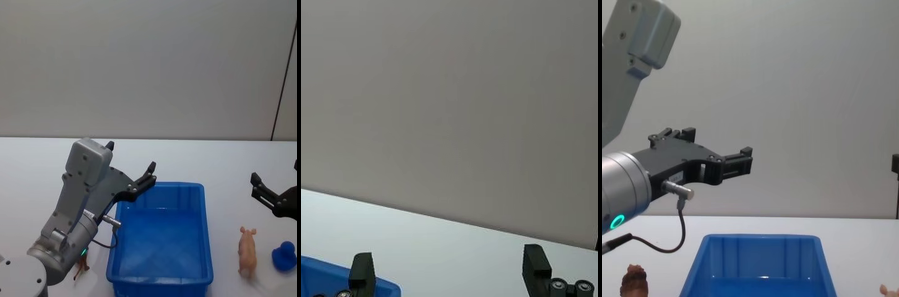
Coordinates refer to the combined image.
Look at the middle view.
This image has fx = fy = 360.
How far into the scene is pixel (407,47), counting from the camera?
57 centimeters

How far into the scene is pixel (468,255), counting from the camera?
54 centimeters

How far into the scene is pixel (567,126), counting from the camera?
53 centimeters

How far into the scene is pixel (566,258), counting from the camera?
54 centimeters

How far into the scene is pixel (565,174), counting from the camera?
55 centimeters

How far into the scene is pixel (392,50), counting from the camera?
58 centimeters

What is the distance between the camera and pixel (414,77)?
58 centimeters

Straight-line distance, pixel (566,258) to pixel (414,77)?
37 centimeters

